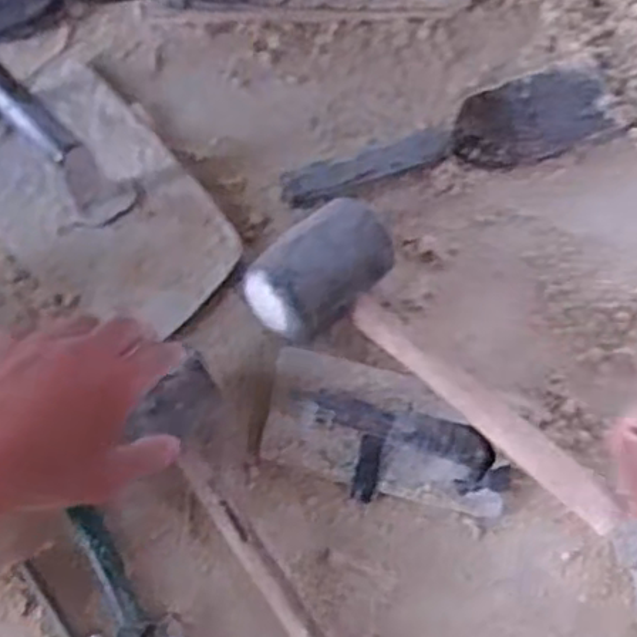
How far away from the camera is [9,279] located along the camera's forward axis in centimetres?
63.6

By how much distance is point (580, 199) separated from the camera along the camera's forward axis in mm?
682

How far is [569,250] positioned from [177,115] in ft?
1.062

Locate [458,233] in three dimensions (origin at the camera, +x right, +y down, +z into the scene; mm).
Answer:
(107, -63, 666)

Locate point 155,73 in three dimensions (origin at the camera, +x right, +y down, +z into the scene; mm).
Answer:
(-131, -194, 703)

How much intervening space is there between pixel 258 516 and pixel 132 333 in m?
0.191

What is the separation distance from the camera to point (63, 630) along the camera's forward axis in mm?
541

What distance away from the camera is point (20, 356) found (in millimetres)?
399

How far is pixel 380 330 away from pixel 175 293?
0.502 feet

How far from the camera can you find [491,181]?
2.232 ft

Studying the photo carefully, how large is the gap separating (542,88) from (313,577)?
0.422m

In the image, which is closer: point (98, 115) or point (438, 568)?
point (438, 568)

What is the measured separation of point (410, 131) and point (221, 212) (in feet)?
0.529

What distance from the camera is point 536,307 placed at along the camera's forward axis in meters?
0.655

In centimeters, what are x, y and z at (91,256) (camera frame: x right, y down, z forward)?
(-16.9, -4.5, 63.5)

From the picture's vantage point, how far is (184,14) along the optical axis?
723mm

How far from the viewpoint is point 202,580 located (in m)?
0.564

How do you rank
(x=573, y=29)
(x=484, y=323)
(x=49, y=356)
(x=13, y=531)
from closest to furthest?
(x=49, y=356), (x=13, y=531), (x=484, y=323), (x=573, y=29)

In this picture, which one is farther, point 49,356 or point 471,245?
point 471,245

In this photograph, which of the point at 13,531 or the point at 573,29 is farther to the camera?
the point at 573,29

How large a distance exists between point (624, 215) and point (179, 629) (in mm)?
458

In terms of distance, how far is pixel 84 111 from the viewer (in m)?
0.678

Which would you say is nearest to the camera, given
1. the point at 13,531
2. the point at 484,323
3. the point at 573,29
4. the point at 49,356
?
the point at 49,356
